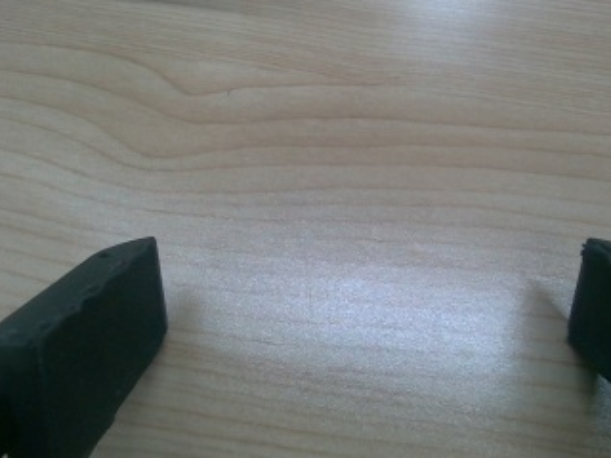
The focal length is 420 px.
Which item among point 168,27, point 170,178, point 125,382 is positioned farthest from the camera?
point 168,27

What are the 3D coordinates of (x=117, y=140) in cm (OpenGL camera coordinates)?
(-5.6, 2.6, -12.6)

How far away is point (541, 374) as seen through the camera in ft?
0.304

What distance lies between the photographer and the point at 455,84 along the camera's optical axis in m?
0.130

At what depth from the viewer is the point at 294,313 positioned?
102 millimetres

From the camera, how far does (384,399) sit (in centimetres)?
9.2

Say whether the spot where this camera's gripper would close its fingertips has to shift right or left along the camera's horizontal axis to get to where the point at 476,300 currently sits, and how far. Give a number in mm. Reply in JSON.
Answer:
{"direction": "right", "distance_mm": 27}

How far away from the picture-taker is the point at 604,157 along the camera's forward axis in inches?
4.59

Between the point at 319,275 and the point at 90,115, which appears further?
the point at 90,115

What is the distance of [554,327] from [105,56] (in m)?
0.158

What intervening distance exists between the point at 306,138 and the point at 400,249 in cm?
4.3

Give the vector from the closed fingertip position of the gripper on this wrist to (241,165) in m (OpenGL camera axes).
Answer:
(-0.034, 0.025, -0.009)

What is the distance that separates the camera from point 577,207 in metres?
0.110

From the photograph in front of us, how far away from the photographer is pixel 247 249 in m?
0.109

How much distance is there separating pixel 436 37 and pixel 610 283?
0.102 meters

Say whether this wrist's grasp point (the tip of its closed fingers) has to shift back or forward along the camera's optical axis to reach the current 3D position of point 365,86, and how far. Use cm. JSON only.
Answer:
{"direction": "forward", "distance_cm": 2.0}

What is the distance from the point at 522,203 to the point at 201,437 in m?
0.100

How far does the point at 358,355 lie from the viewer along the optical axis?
97 millimetres

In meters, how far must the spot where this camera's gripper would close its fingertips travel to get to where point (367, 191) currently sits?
0.017

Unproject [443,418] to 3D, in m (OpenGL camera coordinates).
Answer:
(0.031, -0.042, -0.090)

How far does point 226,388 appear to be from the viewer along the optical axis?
0.095 m

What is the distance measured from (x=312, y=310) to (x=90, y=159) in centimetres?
7.8

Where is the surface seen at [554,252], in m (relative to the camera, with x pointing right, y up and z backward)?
(0.066, -0.006, -0.105)

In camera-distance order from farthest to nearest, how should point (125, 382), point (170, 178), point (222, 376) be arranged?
1. point (170, 178)
2. point (222, 376)
3. point (125, 382)

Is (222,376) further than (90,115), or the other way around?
(90,115)

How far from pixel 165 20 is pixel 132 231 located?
0.083 meters

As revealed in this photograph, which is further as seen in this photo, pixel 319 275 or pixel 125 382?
pixel 319 275
